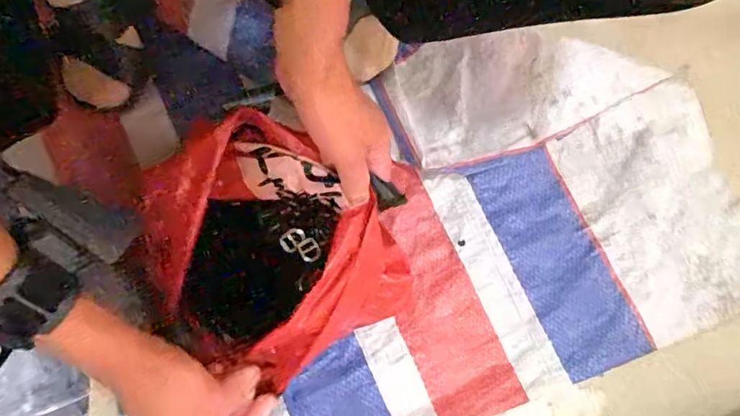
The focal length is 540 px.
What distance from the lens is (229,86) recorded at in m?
0.54

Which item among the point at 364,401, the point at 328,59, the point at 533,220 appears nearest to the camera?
the point at 328,59

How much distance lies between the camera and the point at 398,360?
46.9cm

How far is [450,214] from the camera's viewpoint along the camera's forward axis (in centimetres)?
50.3

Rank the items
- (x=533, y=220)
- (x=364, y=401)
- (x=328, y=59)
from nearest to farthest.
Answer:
(x=328, y=59), (x=364, y=401), (x=533, y=220)

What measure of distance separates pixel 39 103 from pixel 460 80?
37.3cm

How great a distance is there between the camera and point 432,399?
462 millimetres

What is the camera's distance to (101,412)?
0.37 m

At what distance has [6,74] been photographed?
45.3 cm

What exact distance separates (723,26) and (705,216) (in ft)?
0.79

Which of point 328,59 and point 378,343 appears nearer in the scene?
point 328,59

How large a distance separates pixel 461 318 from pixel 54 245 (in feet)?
1.05

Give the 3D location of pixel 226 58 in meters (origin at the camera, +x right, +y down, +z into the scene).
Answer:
(-0.139, -0.148, 0.540)

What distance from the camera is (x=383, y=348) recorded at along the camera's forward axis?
473mm

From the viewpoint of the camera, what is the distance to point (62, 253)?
12.31 inches

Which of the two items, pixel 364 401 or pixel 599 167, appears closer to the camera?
pixel 364 401

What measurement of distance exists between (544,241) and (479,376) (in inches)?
5.60

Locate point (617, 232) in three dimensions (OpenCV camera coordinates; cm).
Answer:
(24.2, 2.3, 50.6)

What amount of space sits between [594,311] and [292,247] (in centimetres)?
28.1

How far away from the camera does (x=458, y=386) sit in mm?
466

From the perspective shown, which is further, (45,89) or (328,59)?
(45,89)

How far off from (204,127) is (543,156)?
333mm

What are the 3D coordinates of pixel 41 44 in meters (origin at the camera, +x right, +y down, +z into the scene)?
(-0.275, -0.137, 0.470)
